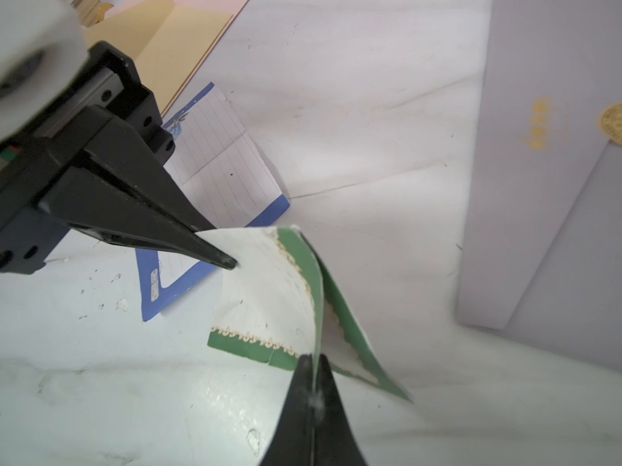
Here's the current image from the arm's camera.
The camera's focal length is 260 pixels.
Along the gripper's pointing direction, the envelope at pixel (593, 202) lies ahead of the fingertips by 5.6 cm.
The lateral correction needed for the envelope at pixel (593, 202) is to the right.
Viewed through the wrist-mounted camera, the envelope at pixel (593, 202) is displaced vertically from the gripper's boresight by 4.0 cm up.
